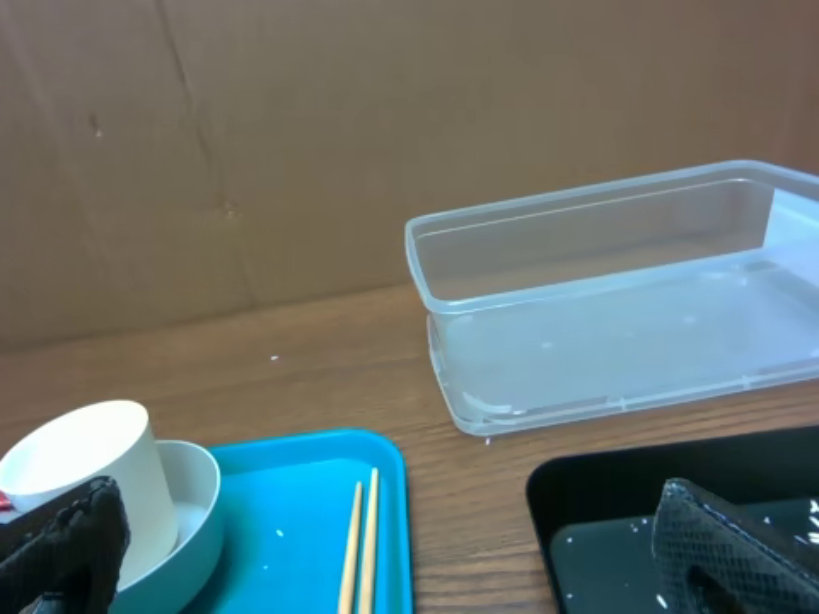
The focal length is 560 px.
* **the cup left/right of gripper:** left
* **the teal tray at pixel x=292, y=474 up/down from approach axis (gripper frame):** down: 188 millimetres
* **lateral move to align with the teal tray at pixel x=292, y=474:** left: 65 millimetres
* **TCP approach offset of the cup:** 162 millimetres
